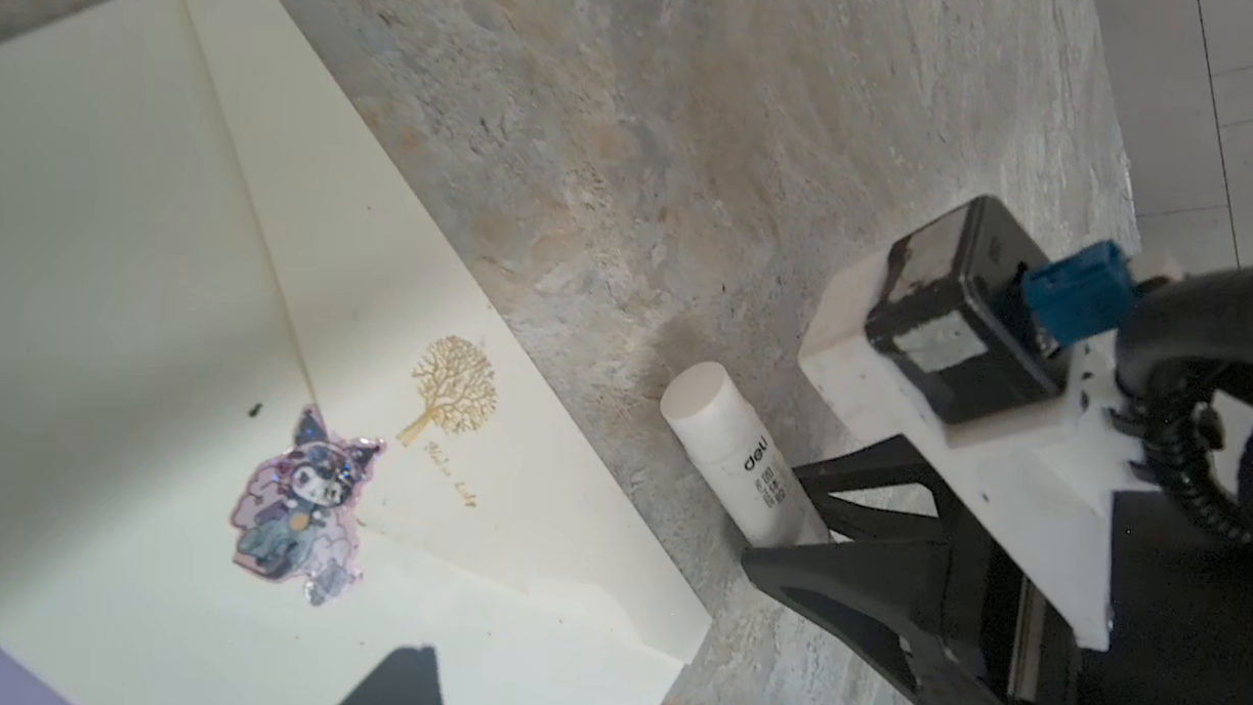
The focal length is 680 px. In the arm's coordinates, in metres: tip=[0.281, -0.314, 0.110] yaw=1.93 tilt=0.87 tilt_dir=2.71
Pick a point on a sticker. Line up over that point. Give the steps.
Sticker: pixel (303, 515)
Where the gripper would land: (407, 542)
Gap right in the picture ≈ -0.023 m
Gap up in the picture ≈ 0.010 m
Picture right, in the arm's axes = (cos(yaw), sin(yaw)) = (cos(1.93), sin(1.93)) = (-0.352, 0.936)
Picture up, in the arm's axes = (-sin(yaw), cos(yaw)) = (-0.936, -0.352)
Move = gap right × picture right + gap up × picture up = -0.023 × (-0.352, 0.936) + 0.010 × (-0.936, -0.352) = (-0.001, -0.025) m
Target = tip + move = (0.281, -0.314) + (-0.001, -0.025) = (0.280, -0.339) m
Distance to move = √((-0.001)² + (-0.025)²) = 0.025 m
Lined up before moving (within 0.02 m)? 0.025 ≥ 0.02, so no
